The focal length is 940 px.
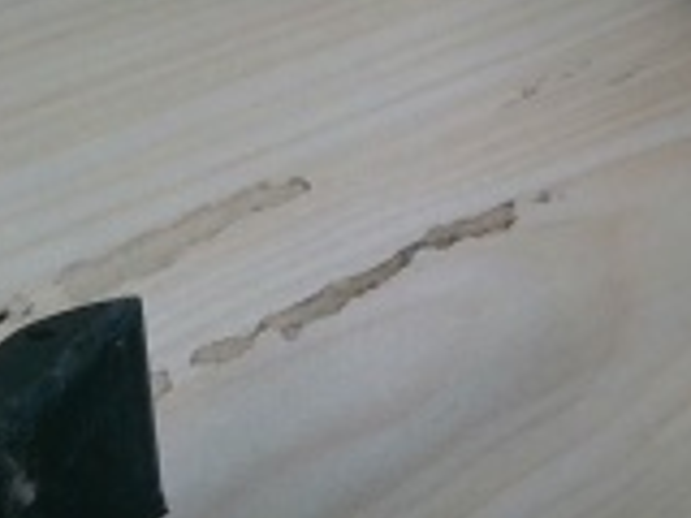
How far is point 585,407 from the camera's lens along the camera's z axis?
0.14 meters

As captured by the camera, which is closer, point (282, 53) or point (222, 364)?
point (222, 364)

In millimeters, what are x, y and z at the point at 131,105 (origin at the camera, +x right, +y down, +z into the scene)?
(-39, -29, 184)

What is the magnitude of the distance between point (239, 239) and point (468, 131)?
47 mm

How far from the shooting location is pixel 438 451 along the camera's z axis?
0.14m

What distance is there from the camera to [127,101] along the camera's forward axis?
184 mm

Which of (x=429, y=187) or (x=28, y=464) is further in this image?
(x=429, y=187)

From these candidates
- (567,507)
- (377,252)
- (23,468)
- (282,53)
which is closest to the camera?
(23,468)

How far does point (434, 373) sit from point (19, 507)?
8.5 centimetres

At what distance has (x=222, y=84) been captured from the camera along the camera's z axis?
0.19 metres

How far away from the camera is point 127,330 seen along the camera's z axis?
0.09 m

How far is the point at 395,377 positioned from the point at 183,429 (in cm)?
3.3

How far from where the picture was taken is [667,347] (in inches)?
5.85

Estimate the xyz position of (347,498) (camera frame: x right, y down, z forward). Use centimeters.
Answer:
(0.1, 3.6, 14.0)

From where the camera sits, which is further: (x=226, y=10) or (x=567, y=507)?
(x=226, y=10)

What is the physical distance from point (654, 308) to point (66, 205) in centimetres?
10.3

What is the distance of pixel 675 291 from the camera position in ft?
0.51

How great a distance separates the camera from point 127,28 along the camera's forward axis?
19.5 centimetres

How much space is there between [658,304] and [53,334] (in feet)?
0.33

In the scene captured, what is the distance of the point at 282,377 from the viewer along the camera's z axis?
151mm

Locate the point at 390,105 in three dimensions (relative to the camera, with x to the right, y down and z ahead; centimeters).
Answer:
(0.9, -2.9, 18.0)

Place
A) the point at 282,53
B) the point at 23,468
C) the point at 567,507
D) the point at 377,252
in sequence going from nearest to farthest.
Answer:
1. the point at 23,468
2. the point at 567,507
3. the point at 377,252
4. the point at 282,53

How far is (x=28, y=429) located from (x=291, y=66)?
0.405ft
